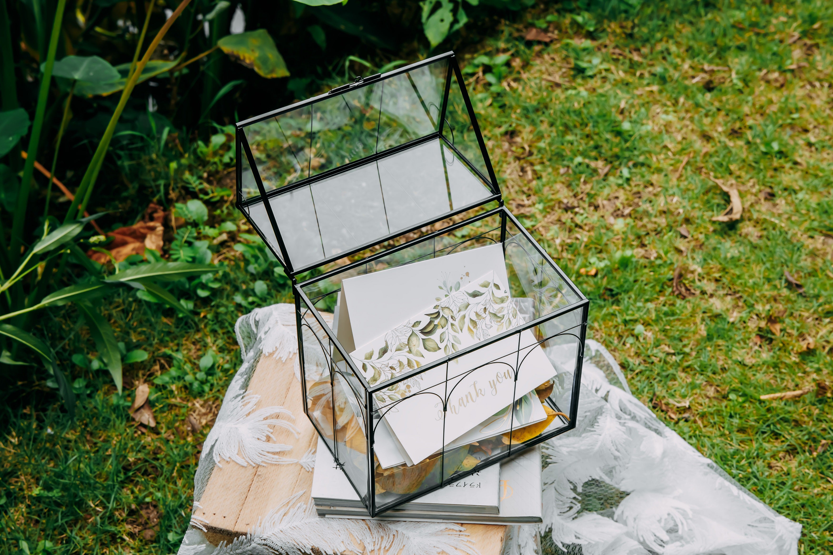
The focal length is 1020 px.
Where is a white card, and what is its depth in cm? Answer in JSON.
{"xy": [457, 376], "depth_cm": 96.5}
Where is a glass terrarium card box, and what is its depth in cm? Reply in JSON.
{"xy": [410, 282], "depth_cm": 105.2}
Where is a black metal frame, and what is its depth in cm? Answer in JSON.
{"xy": [382, 252], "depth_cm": 106.4}
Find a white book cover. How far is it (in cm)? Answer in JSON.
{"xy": [508, 495], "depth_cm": 104.5}
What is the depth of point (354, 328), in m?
1.03
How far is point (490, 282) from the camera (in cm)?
103.6
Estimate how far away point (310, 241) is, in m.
1.00
